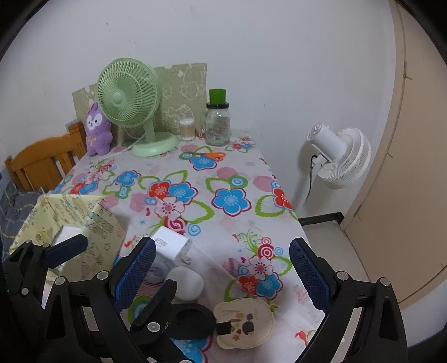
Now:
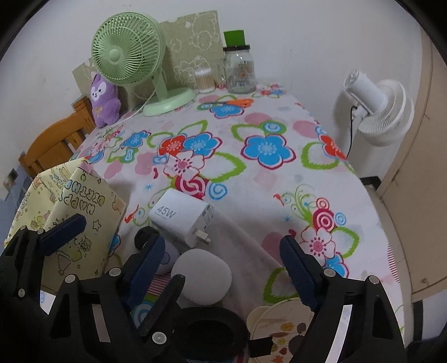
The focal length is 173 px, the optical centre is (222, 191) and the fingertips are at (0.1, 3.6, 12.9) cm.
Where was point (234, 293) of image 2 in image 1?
[205, 294]
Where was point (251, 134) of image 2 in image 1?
[220, 187]
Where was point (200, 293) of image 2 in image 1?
[183, 293]
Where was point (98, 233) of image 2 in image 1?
[108, 252]
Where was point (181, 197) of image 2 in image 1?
[170, 232]
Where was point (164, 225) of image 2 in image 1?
[159, 250]
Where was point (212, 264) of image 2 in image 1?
[191, 275]
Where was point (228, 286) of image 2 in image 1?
[201, 290]
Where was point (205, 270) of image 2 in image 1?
[187, 279]
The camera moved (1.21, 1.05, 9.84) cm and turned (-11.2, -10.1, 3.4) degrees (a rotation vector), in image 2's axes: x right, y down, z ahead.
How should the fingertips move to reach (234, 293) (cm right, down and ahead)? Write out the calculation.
Match in image 1: (205, 294)
Lens distortion: too large to triangulate
Estimated depth ≈ 13.4 cm
Right of the camera ≈ 1.1 cm
Down from the camera ≈ 9.1 cm
Offset = (right, down, depth) - fingertips = (1.1, 9.1, 13.4) - (0.1, 3.6, 12.9) = (1.0, 5.5, 0.5) cm
Between the fingers? no
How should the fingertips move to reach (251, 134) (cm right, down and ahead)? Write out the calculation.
Match in image 1: (220, 187)
Lens distortion: too large to triangulate
Estimated depth ≈ 27.8 cm
Right of the camera ≈ 5.0 cm
Down from the camera ≈ -9.6 cm
Offset = (right, down, depth) - fingertips = (5.0, -9.6, 27.8) - (0.1, 3.6, 12.9) = (4.9, -13.2, 14.9) cm
Between the fingers? no
